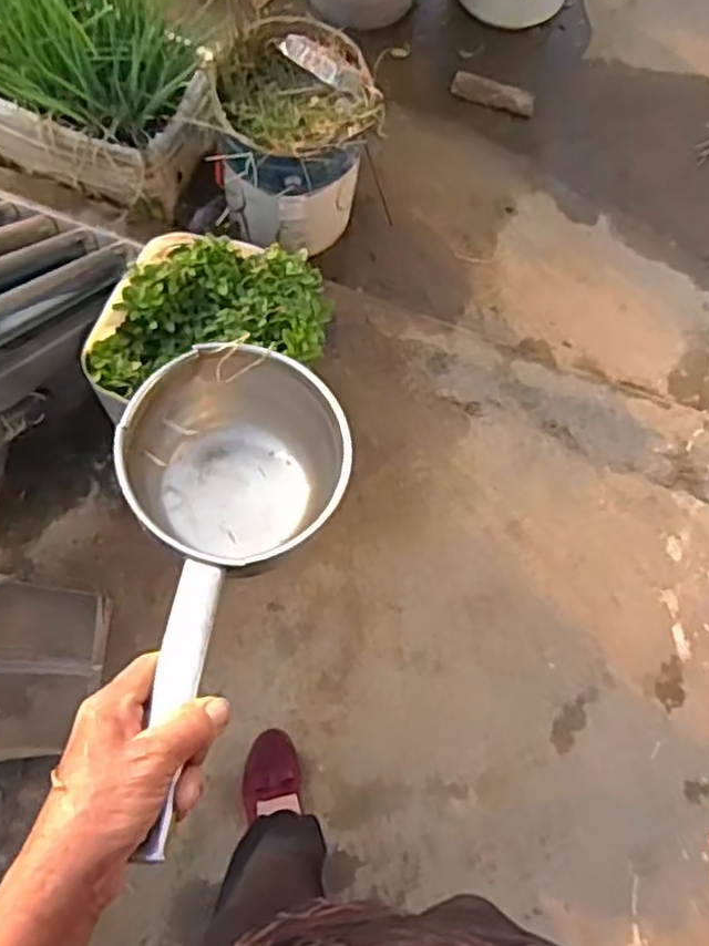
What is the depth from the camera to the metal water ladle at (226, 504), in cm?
50.3
